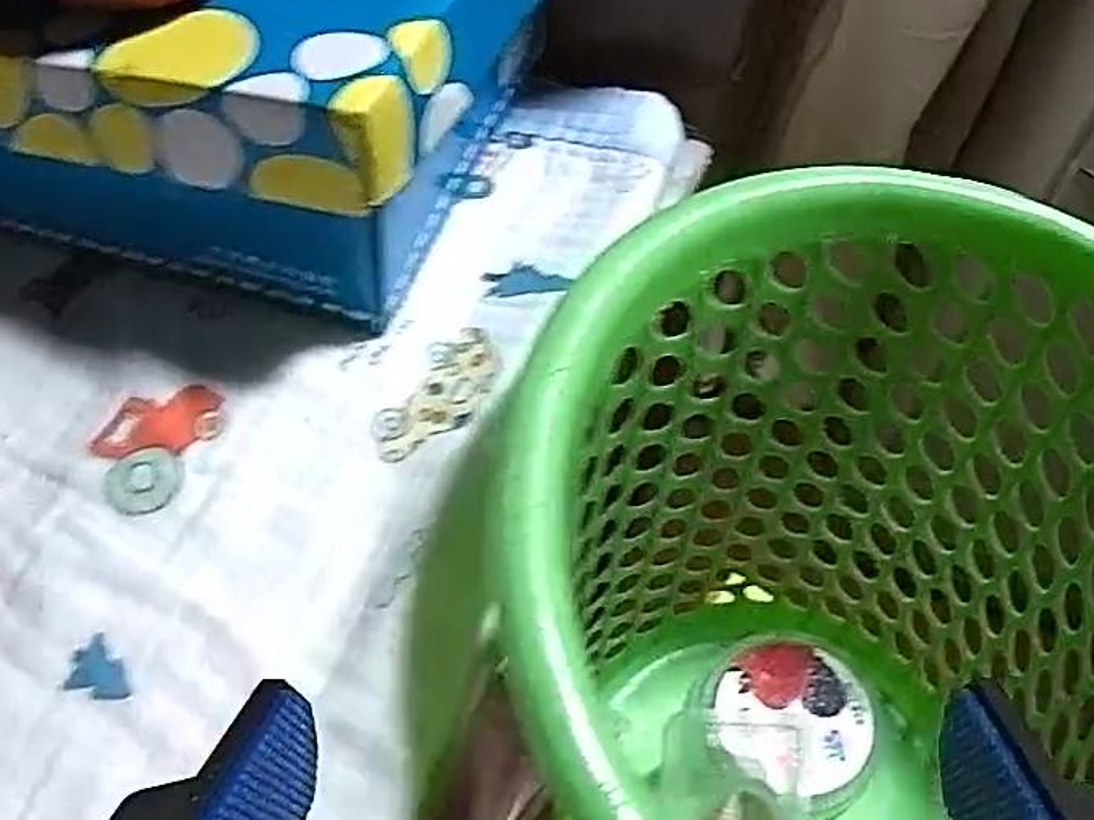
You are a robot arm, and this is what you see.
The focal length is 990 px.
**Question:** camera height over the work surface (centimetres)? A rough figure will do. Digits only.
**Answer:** 22

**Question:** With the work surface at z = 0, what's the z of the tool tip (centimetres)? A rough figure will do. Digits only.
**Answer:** 9

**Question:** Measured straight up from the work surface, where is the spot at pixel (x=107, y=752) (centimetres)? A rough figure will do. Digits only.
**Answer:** 0

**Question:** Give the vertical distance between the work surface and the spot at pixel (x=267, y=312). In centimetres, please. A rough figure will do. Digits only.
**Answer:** 0

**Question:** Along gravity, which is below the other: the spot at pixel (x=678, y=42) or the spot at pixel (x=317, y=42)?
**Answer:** spot at pixel (x=678, y=42)

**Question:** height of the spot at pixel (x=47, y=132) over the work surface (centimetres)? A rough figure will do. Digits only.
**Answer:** 6

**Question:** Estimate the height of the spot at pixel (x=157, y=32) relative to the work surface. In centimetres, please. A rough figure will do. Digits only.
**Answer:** 8

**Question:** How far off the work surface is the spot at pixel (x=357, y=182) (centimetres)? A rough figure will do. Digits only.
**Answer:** 6

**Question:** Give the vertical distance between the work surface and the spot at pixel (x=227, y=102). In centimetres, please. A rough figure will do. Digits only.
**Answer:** 8

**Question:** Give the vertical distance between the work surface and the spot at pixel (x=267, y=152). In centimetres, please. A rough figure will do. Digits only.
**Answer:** 7

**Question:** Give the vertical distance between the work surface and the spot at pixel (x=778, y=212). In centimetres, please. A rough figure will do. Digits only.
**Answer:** 4

